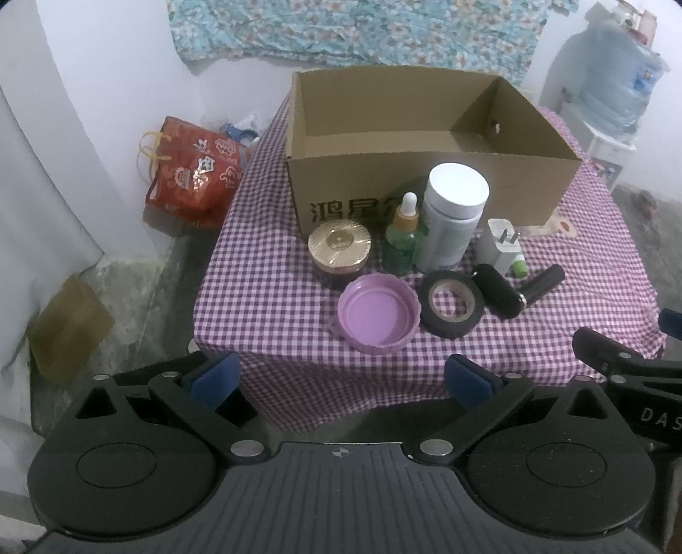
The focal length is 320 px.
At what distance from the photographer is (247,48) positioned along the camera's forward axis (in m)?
0.817

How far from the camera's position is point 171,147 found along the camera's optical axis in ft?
2.256

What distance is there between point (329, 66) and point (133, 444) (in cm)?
110.8

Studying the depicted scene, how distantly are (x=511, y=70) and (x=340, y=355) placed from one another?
3.571 ft

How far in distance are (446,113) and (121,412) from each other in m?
0.492

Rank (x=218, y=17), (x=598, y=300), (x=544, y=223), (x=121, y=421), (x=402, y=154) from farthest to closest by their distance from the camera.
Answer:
1. (x=218, y=17)
2. (x=544, y=223)
3. (x=598, y=300)
4. (x=402, y=154)
5. (x=121, y=421)

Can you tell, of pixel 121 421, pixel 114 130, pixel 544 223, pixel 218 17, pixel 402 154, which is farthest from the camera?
pixel 218 17

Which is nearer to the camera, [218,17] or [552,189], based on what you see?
[552,189]

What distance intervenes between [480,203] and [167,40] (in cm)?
105.6

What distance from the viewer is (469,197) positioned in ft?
0.724

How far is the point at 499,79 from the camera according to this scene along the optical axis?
35.2 cm

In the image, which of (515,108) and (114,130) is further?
(114,130)

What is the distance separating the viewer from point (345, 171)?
256 millimetres

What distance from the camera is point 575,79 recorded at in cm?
75.1

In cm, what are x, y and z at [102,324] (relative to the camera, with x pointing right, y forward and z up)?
(-73.6, 77.0, -13.7)

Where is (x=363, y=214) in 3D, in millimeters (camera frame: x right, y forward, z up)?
(19, 302, 62)

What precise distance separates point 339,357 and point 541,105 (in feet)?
3.956

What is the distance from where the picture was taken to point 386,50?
0.815 meters

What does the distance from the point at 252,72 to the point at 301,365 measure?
3.425ft

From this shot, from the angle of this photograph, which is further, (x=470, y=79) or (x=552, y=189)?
(x=470, y=79)

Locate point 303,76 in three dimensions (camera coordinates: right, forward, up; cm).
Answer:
(-5.1, 35.3, 26.2)

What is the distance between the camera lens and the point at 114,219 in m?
0.740

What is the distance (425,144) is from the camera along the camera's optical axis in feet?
1.363
